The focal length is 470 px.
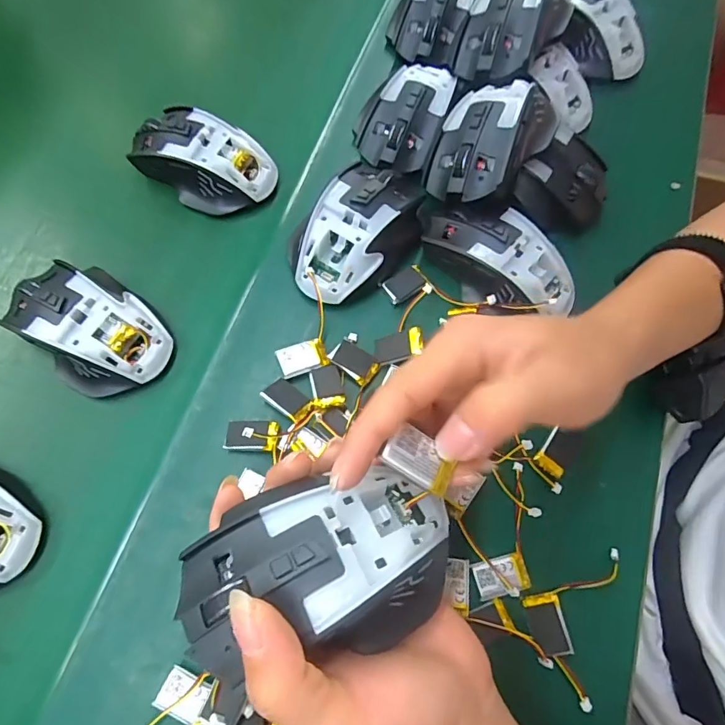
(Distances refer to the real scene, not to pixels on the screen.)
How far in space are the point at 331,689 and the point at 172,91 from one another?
1.546 metres

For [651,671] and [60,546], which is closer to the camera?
[60,546]

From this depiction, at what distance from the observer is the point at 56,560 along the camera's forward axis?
27.7 cm

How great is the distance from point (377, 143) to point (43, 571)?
1.210ft

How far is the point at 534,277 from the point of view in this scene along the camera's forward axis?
0.319 metres

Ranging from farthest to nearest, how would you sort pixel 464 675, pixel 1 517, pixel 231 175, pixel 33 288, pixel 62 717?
pixel 231 175 → pixel 33 288 → pixel 1 517 → pixel 62 717 → pixel 464 675

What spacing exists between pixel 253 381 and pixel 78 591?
0.524ft

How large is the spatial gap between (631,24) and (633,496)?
40.3 cm

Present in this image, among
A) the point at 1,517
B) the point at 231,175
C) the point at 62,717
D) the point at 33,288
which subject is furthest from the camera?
the point at 231,175

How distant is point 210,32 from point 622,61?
47.51 inches

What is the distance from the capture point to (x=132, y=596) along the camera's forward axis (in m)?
0.264

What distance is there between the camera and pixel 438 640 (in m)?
0.195

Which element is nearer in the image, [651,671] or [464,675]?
[464,675]

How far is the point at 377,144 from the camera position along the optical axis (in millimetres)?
373

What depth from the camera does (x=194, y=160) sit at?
0.353m

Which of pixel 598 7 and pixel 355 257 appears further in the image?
pixel 598 7

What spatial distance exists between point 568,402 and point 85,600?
0.283 m

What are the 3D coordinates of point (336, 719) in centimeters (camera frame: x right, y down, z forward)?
(-0.8, 11.6, 14.8)

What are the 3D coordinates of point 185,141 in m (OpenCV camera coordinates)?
(-0.131, -0.163, 0.358)

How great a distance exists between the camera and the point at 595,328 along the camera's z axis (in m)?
0.219

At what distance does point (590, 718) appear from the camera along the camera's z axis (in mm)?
244

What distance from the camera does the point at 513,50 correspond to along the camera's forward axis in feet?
1.179

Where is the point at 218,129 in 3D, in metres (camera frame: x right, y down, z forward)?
(-0.109, -0.176, 0.367)
